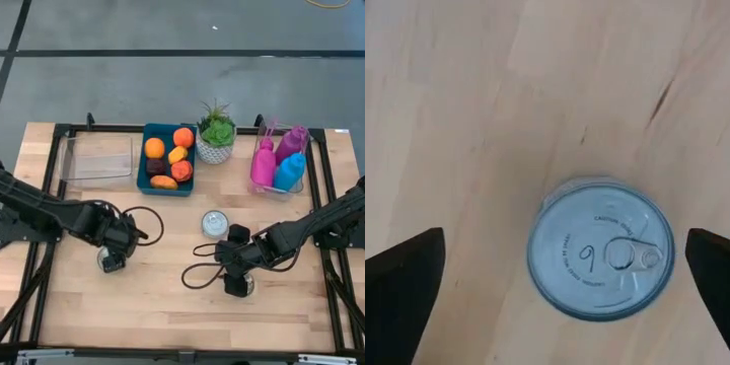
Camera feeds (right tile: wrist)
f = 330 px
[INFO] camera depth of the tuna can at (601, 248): 18.5 centimeters
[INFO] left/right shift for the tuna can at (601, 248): right 2.9 centimeters
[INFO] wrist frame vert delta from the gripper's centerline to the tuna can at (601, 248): down 4.2 centimeters
